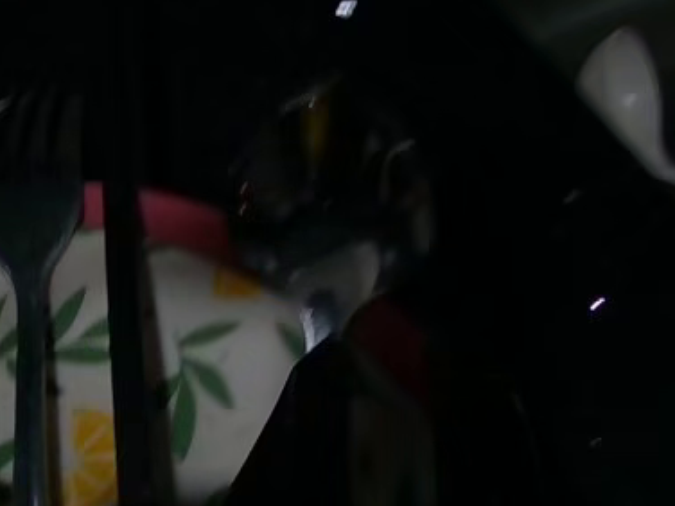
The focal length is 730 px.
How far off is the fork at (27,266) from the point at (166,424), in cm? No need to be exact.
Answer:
4 centimeters
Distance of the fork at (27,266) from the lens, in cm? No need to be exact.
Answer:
14 centimeters
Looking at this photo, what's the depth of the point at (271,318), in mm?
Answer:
141 millimeters
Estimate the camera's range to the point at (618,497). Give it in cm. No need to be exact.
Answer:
14 centimeters
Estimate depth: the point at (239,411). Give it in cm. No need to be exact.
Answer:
14 centimeters
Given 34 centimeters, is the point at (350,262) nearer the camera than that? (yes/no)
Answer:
yes
